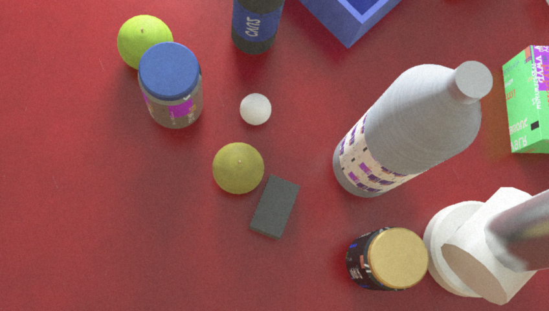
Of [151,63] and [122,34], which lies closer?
[151,63]

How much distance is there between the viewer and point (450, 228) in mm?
684

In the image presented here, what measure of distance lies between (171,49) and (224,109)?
13.7cm

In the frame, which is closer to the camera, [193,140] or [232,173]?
[232,173]

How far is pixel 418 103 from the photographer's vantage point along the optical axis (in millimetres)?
468

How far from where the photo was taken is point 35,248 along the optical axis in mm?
660

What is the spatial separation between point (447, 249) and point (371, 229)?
0.110m

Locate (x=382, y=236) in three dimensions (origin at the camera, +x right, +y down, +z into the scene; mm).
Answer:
(115, 86, 597)

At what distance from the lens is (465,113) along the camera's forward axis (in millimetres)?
452

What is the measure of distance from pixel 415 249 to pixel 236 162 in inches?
8.75

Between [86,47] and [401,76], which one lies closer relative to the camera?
[401,76]

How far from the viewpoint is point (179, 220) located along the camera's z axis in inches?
26.98

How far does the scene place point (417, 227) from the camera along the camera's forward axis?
71.6cm

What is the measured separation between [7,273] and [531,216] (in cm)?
56.7

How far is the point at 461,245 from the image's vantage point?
23.52 inches

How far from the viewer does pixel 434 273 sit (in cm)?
68.6

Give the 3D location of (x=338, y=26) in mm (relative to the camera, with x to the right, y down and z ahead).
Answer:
(84, -170, 738)
